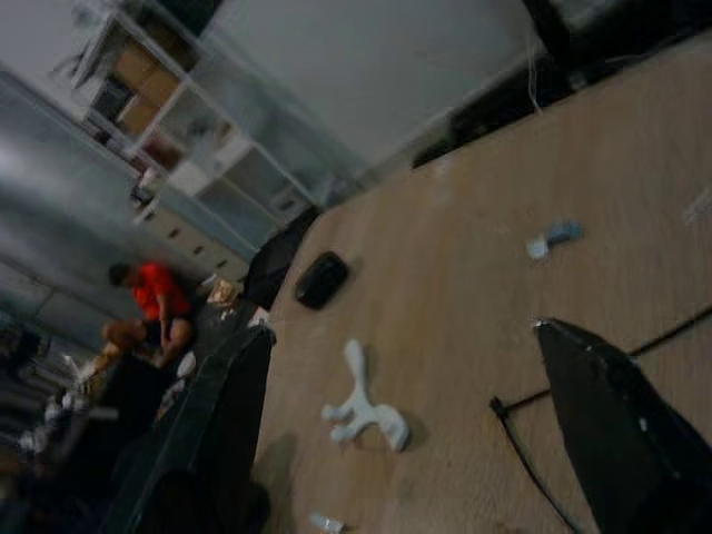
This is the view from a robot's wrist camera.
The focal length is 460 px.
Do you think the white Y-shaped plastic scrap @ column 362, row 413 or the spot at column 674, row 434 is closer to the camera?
the spot at column 674, row 434
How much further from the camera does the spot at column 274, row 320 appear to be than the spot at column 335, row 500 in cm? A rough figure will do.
23 centimetres
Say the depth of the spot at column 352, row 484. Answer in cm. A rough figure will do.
29 centimetres
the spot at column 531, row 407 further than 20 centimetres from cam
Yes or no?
yes
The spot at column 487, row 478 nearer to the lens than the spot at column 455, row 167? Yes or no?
yes
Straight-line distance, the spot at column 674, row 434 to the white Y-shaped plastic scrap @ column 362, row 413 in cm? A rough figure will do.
27 centimetres
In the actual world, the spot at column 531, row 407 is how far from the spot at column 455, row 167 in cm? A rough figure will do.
25 centimetres
